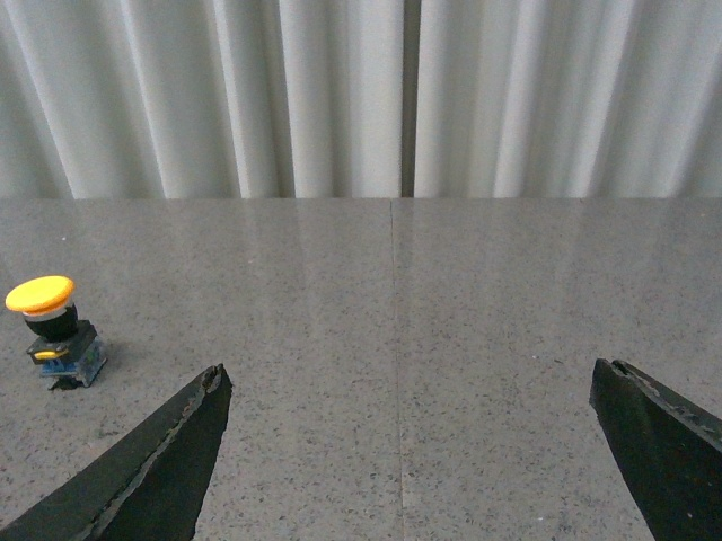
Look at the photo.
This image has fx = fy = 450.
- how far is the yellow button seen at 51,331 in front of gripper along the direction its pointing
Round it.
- Approx. 16 cm.
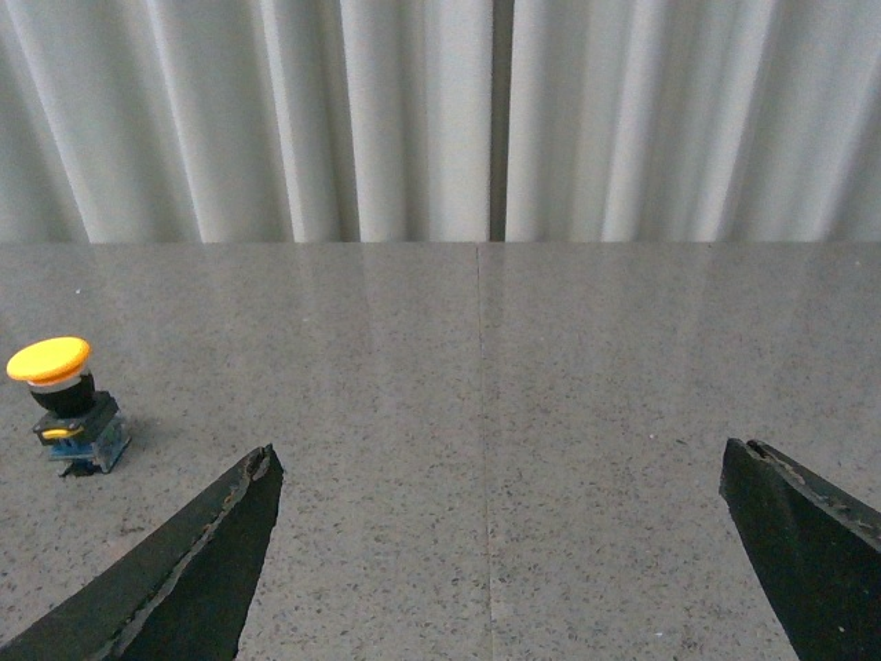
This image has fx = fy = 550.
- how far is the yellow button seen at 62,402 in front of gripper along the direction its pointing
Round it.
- Approx. 16 cm.
